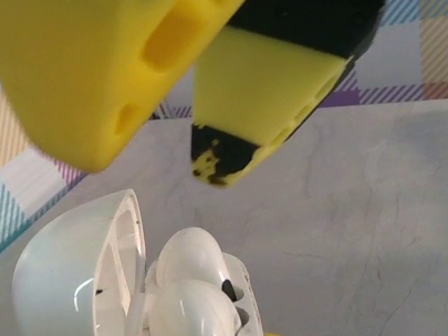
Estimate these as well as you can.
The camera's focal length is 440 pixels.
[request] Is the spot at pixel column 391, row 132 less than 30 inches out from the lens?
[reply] Yes.
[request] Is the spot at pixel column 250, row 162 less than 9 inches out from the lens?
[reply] Yes.
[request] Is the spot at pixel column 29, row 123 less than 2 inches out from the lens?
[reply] No.
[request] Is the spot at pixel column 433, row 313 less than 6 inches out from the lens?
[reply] No.
